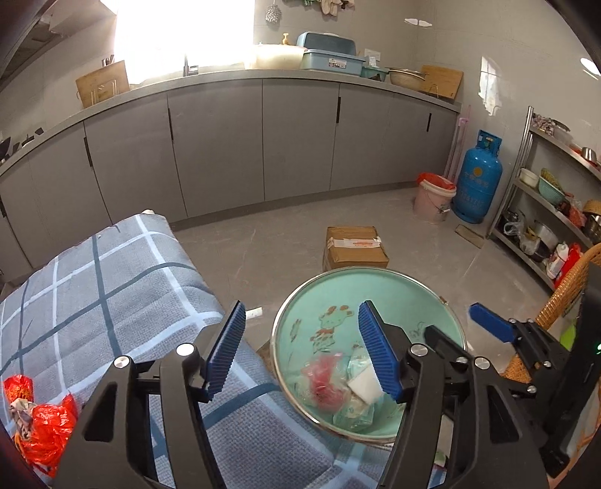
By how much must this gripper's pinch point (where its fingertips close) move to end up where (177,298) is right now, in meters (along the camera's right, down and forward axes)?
(-0.143, 0.025, 0.107)

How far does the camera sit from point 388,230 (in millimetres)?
1228

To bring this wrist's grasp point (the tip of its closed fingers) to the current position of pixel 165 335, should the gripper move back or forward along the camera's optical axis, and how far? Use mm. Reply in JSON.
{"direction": "forward", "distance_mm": 70}

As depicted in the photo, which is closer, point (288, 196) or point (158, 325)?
point (158, 325)

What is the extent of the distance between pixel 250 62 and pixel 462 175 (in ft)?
4.913

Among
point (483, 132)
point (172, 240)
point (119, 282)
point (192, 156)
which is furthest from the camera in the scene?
point (483, 132)

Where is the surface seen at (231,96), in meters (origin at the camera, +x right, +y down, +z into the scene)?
(-0.304, -0.653, 0.822)

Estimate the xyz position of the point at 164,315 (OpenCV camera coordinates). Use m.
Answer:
(-0.152, 0.076, 0.218)

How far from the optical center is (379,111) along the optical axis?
1143 millimetres

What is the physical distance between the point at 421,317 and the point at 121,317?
0.388 metres

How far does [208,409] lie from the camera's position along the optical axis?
149 mm

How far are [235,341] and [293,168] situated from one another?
3.863 feet

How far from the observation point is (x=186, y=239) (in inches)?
43.33

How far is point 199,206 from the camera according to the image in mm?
1092

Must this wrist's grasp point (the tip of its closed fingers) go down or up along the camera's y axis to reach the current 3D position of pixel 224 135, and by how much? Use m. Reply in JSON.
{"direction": "up", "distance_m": 0.543}

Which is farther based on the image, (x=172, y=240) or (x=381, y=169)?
(x=381, y=169)

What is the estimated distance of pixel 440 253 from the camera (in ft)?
3.601

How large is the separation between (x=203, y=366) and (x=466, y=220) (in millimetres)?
1818

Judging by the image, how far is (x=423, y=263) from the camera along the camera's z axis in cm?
104.0

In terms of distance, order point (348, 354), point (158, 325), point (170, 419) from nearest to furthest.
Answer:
1. point (170, 419)
2. point (158, 325)
3. point (348, 354)

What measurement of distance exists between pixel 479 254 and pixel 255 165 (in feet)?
4.578

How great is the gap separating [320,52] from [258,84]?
0.530m

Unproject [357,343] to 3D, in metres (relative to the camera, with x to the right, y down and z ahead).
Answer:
(0.101, 0.173, 0.384)

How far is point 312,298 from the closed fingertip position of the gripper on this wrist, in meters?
0.159

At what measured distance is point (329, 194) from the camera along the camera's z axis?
1.404 metres

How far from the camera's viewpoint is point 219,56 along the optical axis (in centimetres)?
102.9

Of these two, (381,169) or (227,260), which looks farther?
(381,169)
